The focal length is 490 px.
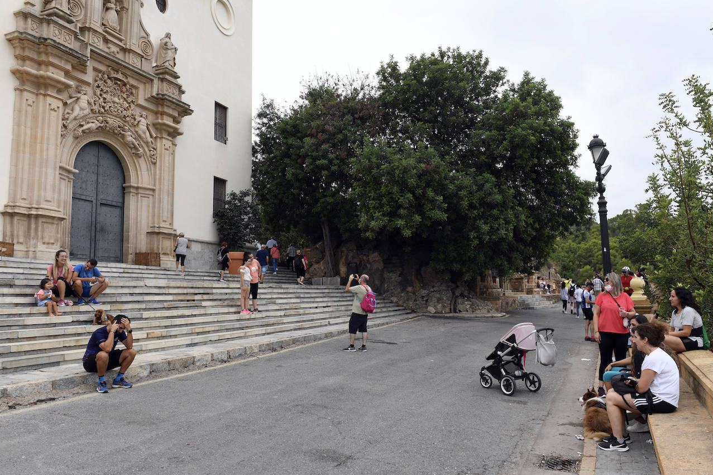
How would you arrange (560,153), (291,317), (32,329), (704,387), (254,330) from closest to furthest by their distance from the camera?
1. (704,387)
2. (32,329)
3. (254,330)
4. (291,317)
5. (560,153)

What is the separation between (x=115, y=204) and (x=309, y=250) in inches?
438

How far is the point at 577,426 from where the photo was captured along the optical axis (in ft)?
19.4

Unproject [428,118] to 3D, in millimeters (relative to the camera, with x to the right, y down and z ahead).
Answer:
(3188, -5280, 21377)

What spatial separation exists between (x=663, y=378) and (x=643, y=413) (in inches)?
16.7

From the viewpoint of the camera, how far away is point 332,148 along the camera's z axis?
22.0 meters

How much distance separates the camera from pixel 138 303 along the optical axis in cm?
1188

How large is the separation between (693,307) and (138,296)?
450 inches

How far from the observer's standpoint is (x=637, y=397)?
16.2 ft

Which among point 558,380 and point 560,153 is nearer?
point 558,380

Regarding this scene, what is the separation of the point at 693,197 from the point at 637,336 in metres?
4.12

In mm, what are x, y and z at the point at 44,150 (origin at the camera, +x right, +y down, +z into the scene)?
(-9568, -2673, 15068)

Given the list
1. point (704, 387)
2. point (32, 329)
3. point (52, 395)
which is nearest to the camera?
point (704, 387)

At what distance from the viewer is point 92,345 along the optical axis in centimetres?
702

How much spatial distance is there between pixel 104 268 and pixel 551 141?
56.5 feet

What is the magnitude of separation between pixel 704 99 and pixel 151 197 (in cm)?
1776

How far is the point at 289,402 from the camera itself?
636 cm

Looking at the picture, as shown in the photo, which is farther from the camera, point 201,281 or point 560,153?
point 560,153

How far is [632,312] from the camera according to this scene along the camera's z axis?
6998 millimetres

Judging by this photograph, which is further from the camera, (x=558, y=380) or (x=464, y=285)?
(x=464, y=285)

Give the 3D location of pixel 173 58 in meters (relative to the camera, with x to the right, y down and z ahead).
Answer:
(-7.50, -7.35, 20.10)

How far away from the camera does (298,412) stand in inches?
233

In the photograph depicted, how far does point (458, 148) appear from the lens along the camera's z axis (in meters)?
21.3
